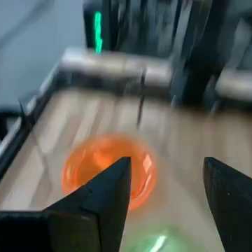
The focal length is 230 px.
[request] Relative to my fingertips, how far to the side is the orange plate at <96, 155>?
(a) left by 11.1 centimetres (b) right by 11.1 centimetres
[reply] a
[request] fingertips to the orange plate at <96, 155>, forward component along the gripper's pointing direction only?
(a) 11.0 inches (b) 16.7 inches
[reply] a
